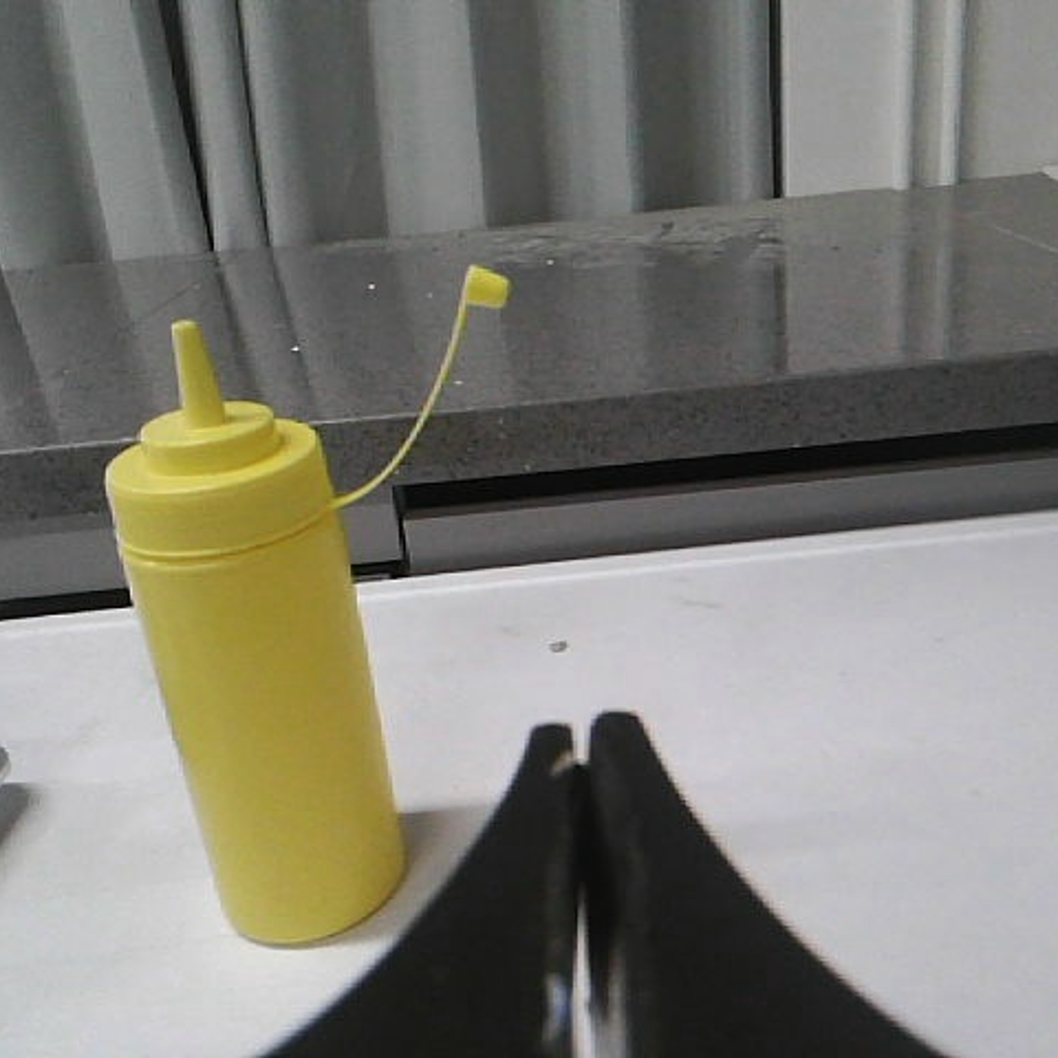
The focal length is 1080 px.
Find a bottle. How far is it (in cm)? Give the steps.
Position in the image: (234, 556)
Opposite edges: (152, 656), (357, 602)
Apparent size = √((357 − 152)² + (656 − 602)²) = 212 px
Physical size ≈ 5.7 cm
Distance from the camera = focal length × physical size ÷ apparent size = 1080 × 5.7 ÷ 212 = 29.0 cm
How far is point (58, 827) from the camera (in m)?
0.429
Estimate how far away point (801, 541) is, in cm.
60.1
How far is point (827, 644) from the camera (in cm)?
50.2
